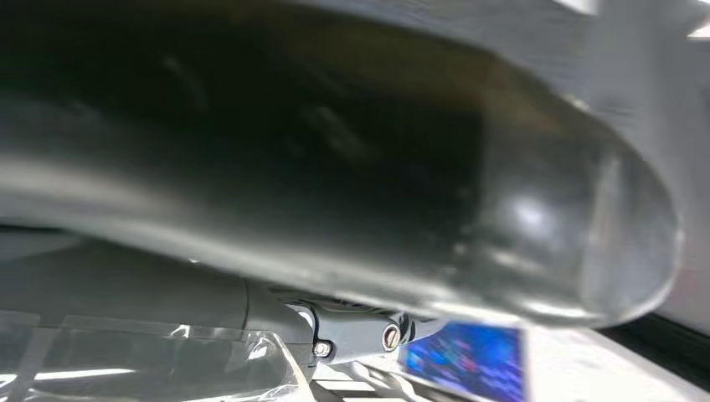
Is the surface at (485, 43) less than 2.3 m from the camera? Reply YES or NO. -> YES
